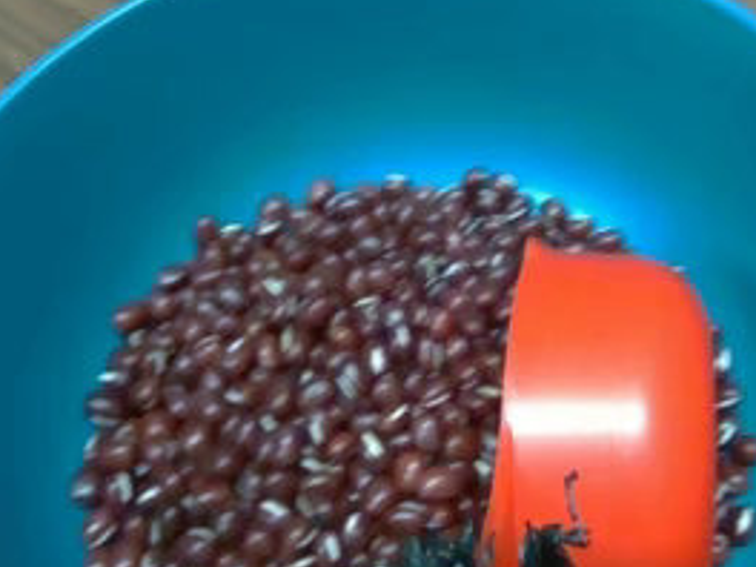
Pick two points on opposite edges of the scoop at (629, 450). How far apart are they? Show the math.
Real size ≈ 3.1 cm
Edges: (499, 435), (715, 461)
Size in pixels = √((715 − 499)² + (461 − 435)²) = 218 px
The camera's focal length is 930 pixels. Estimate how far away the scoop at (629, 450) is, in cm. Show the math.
Depth = focal length × real size / size in pixels = 930 × 3.1 / 218 = 13.2 cm
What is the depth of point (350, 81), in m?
0.202
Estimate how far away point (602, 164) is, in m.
0.207
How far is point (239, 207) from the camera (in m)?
0.209
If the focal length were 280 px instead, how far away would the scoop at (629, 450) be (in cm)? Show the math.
Depth = focal length × real size / size in pixels = 280 × 3.1 / 218 = 4.0 cm
